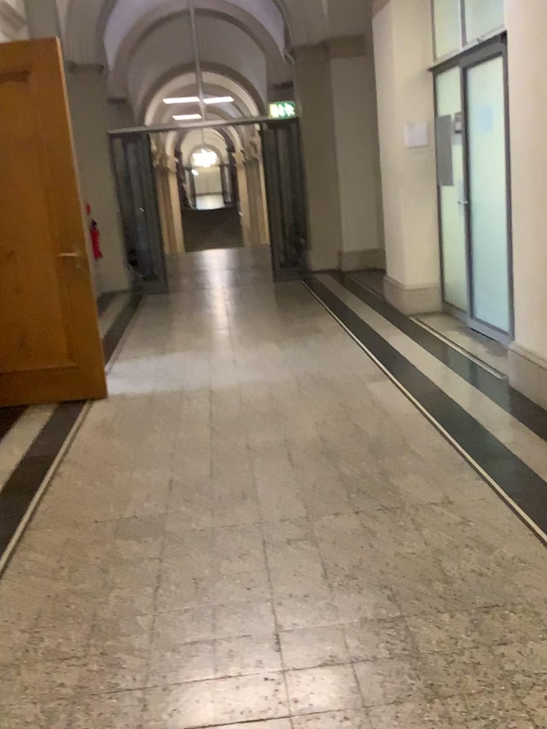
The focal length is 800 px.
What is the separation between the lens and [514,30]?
4.23 meters

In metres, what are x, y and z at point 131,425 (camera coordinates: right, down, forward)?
(-0.85, 0.36, 4.77)

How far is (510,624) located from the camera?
2.47 m

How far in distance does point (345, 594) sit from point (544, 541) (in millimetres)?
798

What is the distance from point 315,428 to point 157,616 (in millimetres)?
1934

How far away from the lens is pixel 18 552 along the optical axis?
10.6ft

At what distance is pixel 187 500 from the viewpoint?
362 cm

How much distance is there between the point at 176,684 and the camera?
2318 millimetres

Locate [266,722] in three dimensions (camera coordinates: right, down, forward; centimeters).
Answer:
(-2, 94, 213)

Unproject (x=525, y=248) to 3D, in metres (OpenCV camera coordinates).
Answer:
(1.38, -0.63, 4.37)

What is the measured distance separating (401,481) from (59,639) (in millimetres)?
1675

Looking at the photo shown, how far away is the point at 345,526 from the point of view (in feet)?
10.6

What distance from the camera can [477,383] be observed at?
494 centimetres

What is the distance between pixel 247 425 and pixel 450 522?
1.68m

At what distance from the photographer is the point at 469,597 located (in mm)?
2634

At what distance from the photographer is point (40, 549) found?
3.24 metres
